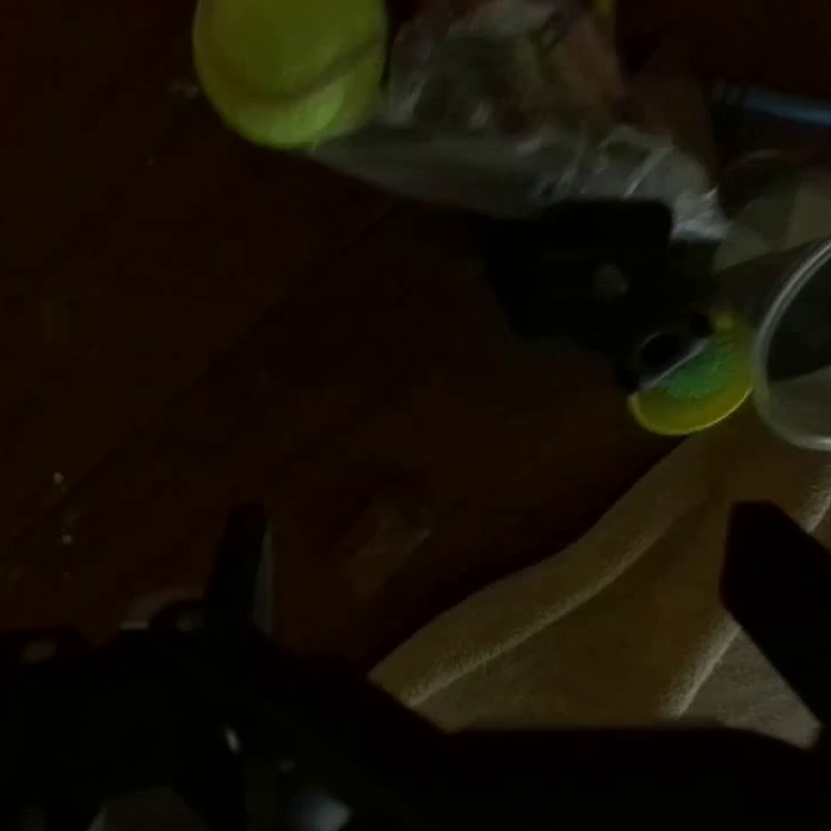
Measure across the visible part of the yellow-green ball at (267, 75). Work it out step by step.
Real size ≈ 6.0 cm
Opposite edges: (195, 75), (382, 75)
Size in the image = 382 − 195 = 187 px
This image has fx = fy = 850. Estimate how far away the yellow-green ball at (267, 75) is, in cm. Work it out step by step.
Depth = focal length × real size ÷ size in the image = 850 × 6.0 ÷ 187 = 27.3 cm
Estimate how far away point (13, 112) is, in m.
0.319
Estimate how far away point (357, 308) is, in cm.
37.9
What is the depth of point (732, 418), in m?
0.422
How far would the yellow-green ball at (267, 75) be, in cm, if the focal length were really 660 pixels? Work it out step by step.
Depth = focal length × real size ÷ size in the image = 660 × 6.0 ÷ 187 = 21.2 cm
